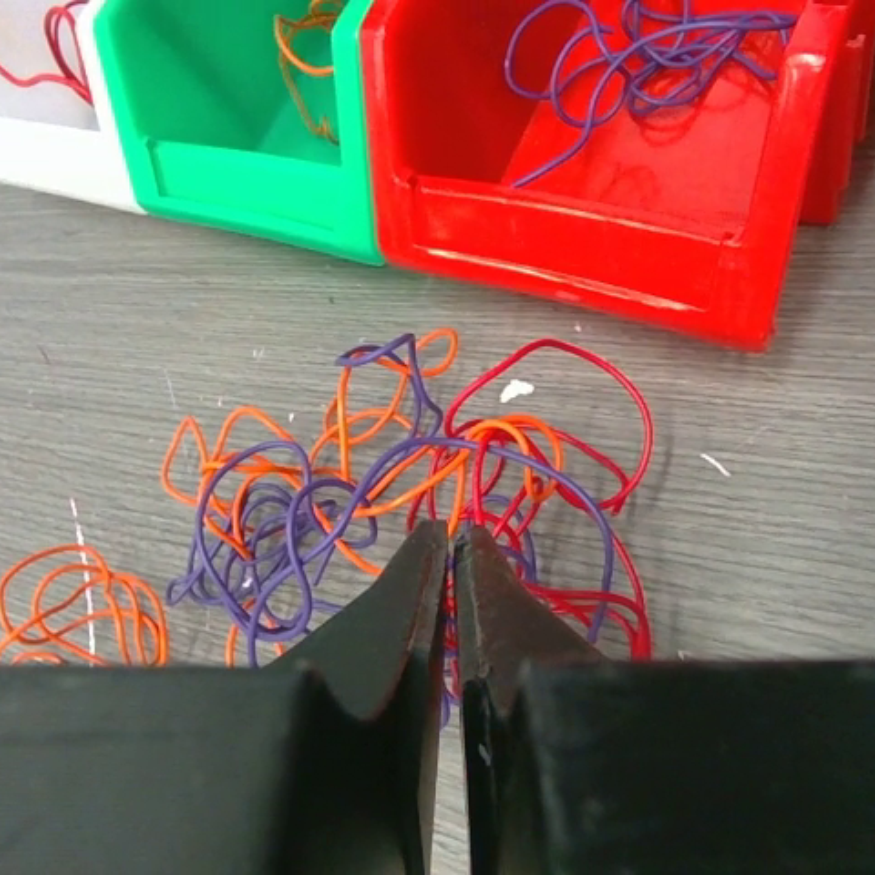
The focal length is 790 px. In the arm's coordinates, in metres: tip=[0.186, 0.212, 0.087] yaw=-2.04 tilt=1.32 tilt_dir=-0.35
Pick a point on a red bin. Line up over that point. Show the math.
Red bin: pixel (646, 236)
Going straight down, the gripper lands at: (568, 620)
Error right in the picture ~ 0.038 m
Error up in the picture ~ 0.083 m
Picture right, in the arm's axes = (cos(yaw), sin(yaw)) = (cos(-2.04), sin(-2.04)) = (-0.452, -0.892)
Picture up, in the arm's axes = (-sin(yaw), cos(yaw)) = (0.892, -0.452)
Move = error right * picture right + error up * picture up = 0.038 * (-0.452, -0.892) + 0.083 * (0.892, -0.452) = (0.057, -0.071) m
Goal = tip + move = (0.186, 0.212) + (0.057, -0.071) = (0.243, 0.141) m
Distance to move = sqrt(0.057**2 + (-0.071)**2) = 0.091 m
Lined up to begin with (within 0.02 m)? 0.091 >= 0.02, so no
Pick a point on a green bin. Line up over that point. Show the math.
Green bin: pixel (232, 172)
Going straight down, the gripper lands at: (568, 620)
Error right in the picture ~ -0.097 m
Error up in the picture ~ 0.153 m
Picture right, in the arm's axes = (cos(yaw), sin(yaw)) = (cos(-2.04), sin(-2.04)) = (-0.452, -0.892)
Picture up, in the arm's axes = (-sin(yaw), cos(yaw)) = (0.892, -0.452)
Move = error right * picture right + error up * picture up = -0.097 * (-0.452, -0.892) + 0.153 * (0.892, -0.452) = (0.180, 0.017) m
Goal = tip + move = (0.186, 0.212) + (0.180, 0.017) = (0.366, 0.229) m
Distance to move = sqrt(0.180**2 + 0.017**2) = 0.181 m
Lined up to begin with (within 0.02 m)? 0.181 >= 0.02, so no
